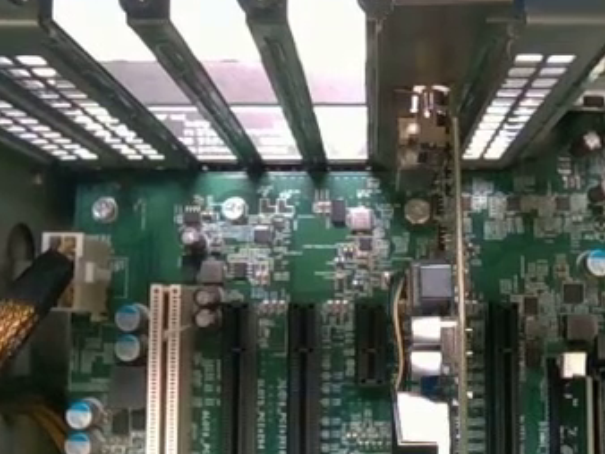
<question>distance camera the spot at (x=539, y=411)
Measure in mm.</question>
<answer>roughly 211 mm</answer>
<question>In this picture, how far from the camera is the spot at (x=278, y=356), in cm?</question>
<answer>roughly 22.2 cm</answer>
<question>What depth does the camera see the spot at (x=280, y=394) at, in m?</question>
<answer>roughly 0.220 m</answer>
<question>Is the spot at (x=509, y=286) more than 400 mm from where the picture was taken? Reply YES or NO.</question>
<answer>NO</answer>
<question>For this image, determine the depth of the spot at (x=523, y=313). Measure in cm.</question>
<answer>roughly 21.6 cm</answer>
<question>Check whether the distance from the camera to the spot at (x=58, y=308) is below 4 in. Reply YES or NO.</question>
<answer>NO</answer>
